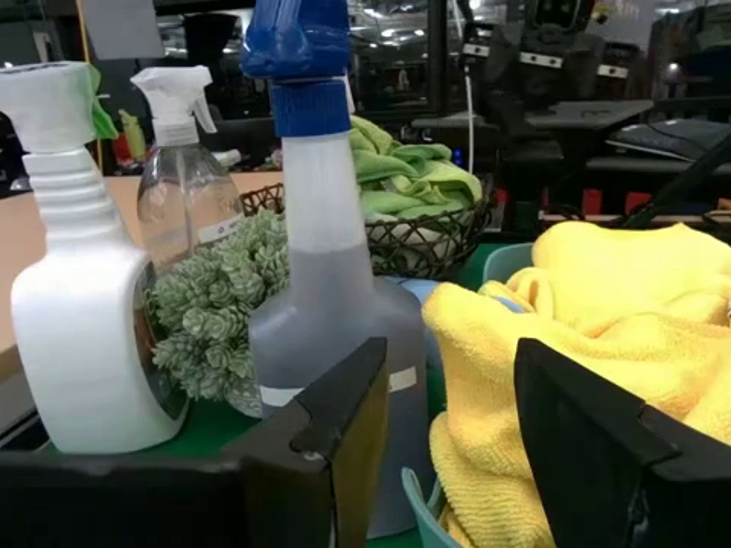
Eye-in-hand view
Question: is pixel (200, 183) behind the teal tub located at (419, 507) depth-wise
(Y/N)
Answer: Y

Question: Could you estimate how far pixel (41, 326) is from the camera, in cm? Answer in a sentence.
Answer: In camera coordinates, pixel (41, 326) has a depth of 31.5 centimeters.

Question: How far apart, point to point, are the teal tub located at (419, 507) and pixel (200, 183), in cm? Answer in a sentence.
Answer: The distance of the teal tub located at (419, 507) from pixel (200, 183) is about 32.7 centimeters.

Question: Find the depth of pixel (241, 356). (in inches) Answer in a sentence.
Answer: Measured from the camera, pixel (241, 356) is 12.6 inches away.

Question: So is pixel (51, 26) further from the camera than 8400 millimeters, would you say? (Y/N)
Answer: N

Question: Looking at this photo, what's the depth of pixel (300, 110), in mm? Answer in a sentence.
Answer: The estimated depth of pixel (300, 110) from the camera is 209 millimeters.

